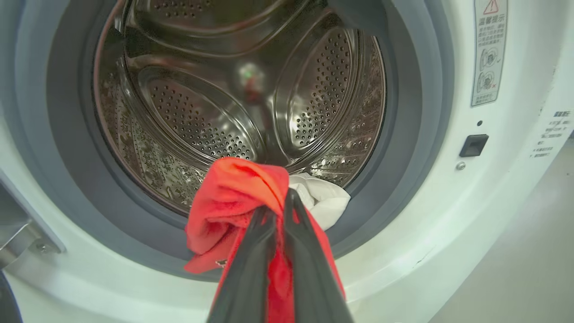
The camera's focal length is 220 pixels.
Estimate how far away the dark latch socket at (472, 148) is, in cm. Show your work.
Real size: about 2.2 cm
Edges: (468, 157), (479, 134)
Size in the image = sqrt((479 - 468)^2 + (157 - 134)^2) = 25 px
Distance = focal length * real size / size in the image = 220 * 2.2 / 25 = 19.4 cm
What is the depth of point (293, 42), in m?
0.426
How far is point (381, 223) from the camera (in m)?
0.224
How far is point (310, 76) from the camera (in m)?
0.463
